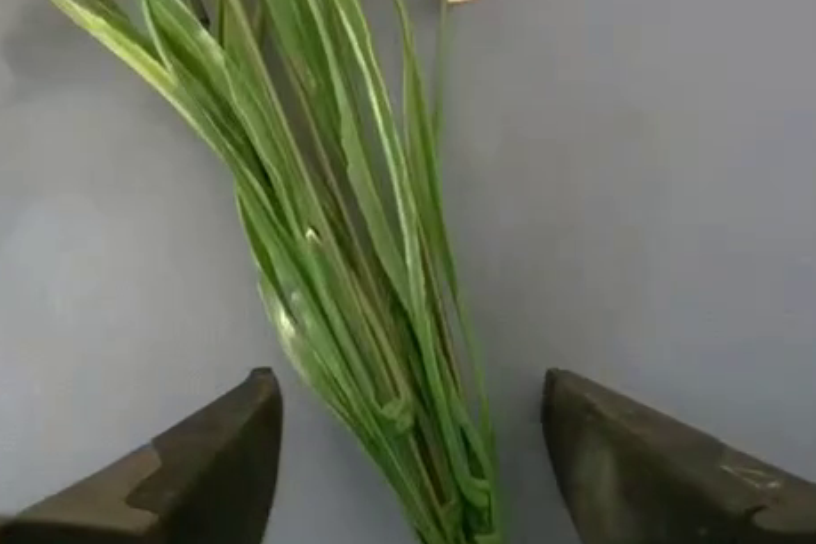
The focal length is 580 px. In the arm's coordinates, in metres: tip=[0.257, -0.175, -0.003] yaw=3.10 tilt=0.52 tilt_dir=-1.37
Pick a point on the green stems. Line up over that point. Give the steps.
Green stems: at (376, 340)
Spot straight below the gripper: (415, 393)
Offset right in the image ≈ -0.006 m
Offset up in the image ≈ 0.009 m
Image right, in the arm's axes = (cos(yaw), sin(yaw)) = (cos(3.10), sin(3.10)) = (-0.999, 0.042)
Image up, in the arm's axes = (-sin(yaw), cos(yaw)) = (-0.042, -0.999)
Move = offset right · image right + offset up · image up = -0.006 · (-0.999, 0.042) + 0.009 · (-0.042, -0.999) = (0.006, -0.009) m
New position = tip + move = (0.257, -0.175) + (0.006, -0.009) = (0.263, -0.184) m
Length of the move = √(0.006² + (-0.009)²) = 0.011 m
Lined up to begin with (within 0.02 m)? 0.011 < 0.02, so yes
